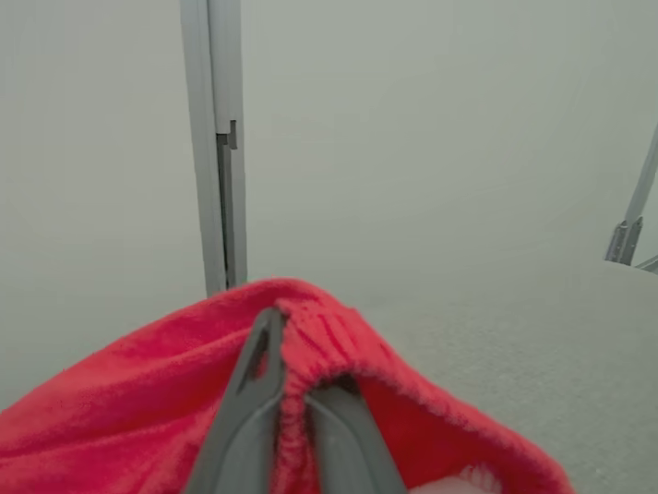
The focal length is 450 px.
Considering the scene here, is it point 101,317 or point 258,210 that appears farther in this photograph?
point 258,210

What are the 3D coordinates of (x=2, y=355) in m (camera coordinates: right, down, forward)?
(-0.369, 0.122, 0.474)

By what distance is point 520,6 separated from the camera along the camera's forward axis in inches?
28.17

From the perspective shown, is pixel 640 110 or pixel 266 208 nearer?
pixel 266 208

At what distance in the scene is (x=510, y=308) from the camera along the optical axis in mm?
470

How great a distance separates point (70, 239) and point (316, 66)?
1.172ft

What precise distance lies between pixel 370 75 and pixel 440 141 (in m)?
0.17

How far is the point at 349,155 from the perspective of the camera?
25.64 inches

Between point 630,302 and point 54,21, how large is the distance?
641 millimetres

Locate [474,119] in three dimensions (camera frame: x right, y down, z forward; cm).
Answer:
(22.8, -19.9, 74.7)

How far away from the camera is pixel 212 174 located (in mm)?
551

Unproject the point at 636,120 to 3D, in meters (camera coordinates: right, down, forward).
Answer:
(0.626, -0.257, 0.970)

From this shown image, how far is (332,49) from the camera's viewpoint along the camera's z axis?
58.7 centimetres

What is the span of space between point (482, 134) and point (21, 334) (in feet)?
2.35

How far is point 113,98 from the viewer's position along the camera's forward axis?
46.6cm

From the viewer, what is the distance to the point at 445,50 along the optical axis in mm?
674

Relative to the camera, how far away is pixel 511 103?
77.5 cm

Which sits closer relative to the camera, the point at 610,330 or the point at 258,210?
the point at 610,330

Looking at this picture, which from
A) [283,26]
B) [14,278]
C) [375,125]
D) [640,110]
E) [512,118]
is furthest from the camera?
[640,110]

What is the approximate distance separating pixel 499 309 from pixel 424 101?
351 millimetres

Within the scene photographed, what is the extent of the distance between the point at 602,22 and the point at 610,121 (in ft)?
0.64

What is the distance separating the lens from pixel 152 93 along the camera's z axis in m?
0.49

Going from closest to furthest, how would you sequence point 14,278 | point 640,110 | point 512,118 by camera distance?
1. point 14,278
2. point 512,118
3. point 640,110
